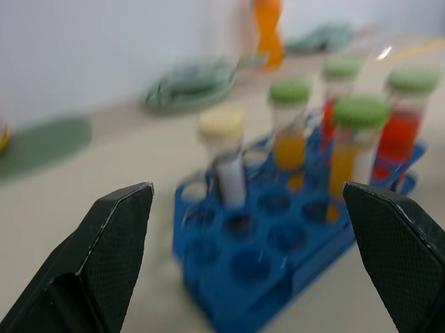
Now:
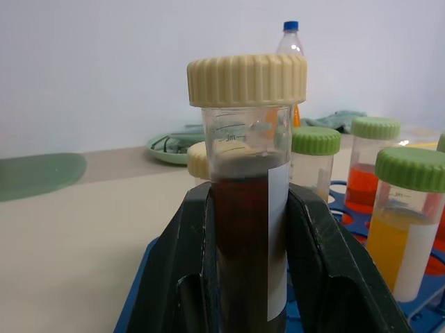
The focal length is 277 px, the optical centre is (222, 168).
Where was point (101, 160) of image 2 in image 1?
[103, 119]
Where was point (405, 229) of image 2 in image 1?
[353, 159]
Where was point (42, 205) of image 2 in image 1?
[69, 172]
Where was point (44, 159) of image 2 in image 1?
[51, 127]
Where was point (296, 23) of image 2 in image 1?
out of view
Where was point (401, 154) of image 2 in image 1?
[347, 106]
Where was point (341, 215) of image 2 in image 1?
[318, 144]
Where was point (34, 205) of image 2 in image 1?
[63, 173]
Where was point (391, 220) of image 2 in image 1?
[344, 153]
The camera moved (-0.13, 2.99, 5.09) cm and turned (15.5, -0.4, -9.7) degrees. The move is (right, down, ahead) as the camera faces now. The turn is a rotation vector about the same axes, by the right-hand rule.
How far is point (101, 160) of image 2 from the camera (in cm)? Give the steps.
Match in image 1: (103, 119)
Lens distortion: small
With the camera's turn undone = (103, 119) rotated by (-15.5, 0.4, 9.7) degrees = (111, 175)
Disparity in y = 175 − 160 = 15 px
Pixels from centre = 175 − 168 = 7 px
Depth = (focal length × move down − pixels from centre × move ahead) / disparity = (277 × 2.99 − 7 × 5.09) / 15 = (828.23 − 35.63) / 15 = 792.6 / 15 = 52.8 cm
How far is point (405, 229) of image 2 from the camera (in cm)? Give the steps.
Match in image 1: (353, 159)
Lens distortion: small
With the camera's turn undone = (353, 159) rotated by (-15.5, 0.4, 9.7) degrees = (354, 259)
Disparity in x = 354 − 405 = -51 px
Pixels from centre = 354 − 222 = 132 px
Depth = (focal length × move right − pixels from centre × move ahead) / disparity = (277 × (-0.13) − 132 × 5.09) / (-51) = (-36.01 − 671.88) / (-51) = -707.89 / (-51) = 13.9 cm
